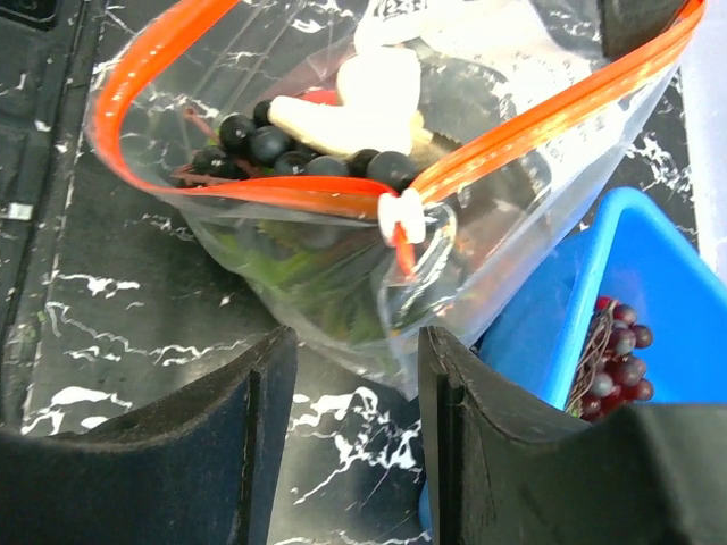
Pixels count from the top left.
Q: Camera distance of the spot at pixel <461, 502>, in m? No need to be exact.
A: around 0.09 metres
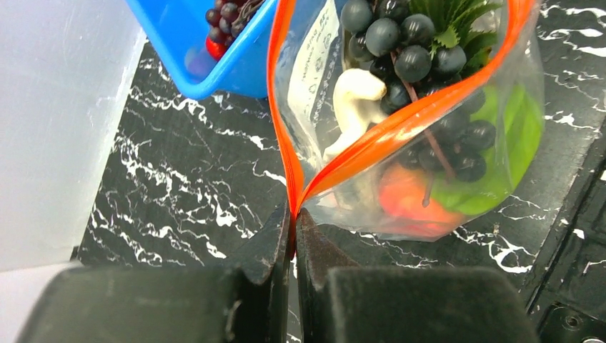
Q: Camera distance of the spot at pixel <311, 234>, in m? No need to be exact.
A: around 0.11 metres
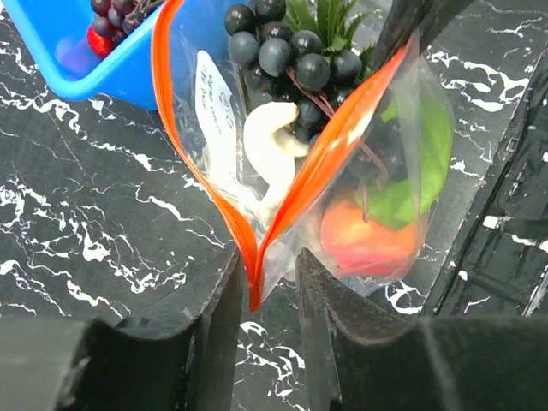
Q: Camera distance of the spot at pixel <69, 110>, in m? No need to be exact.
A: around 0.49 metres
